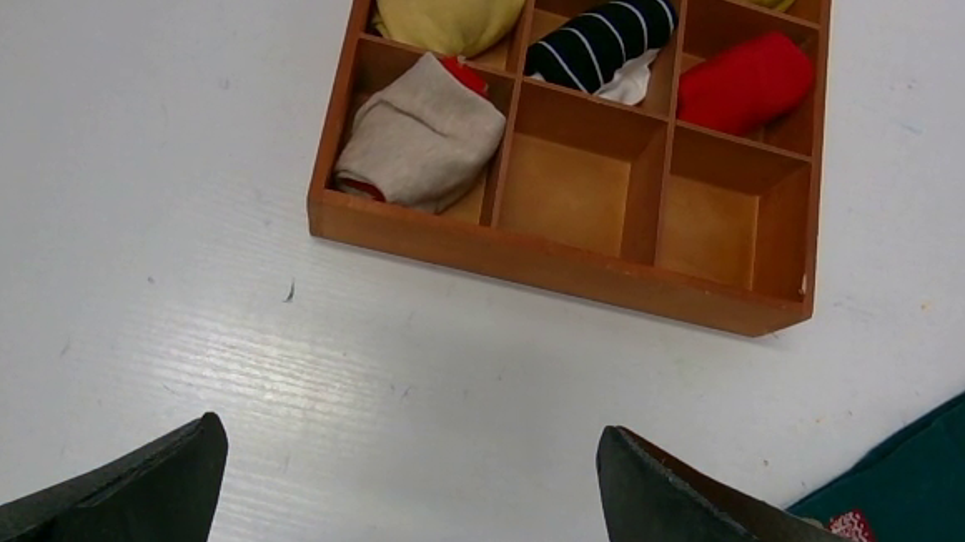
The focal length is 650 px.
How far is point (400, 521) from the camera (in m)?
0.329
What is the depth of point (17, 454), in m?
0.306
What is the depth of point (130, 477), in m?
0.105
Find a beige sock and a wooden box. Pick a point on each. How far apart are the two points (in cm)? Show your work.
Beige sock: at (426, 135), depth ≈ 31.5 cm
Wooden box: at (629, 206), depth ≈ 36.8 cm
Difference across the image ≈ 11.6 cm
Depth difference = 36.8 − 31.5 = 5.3 cm
Straight-line distance = √(difference across the image² + depth difference²) = √(11.6² + 5.3²) = 12.8 cm
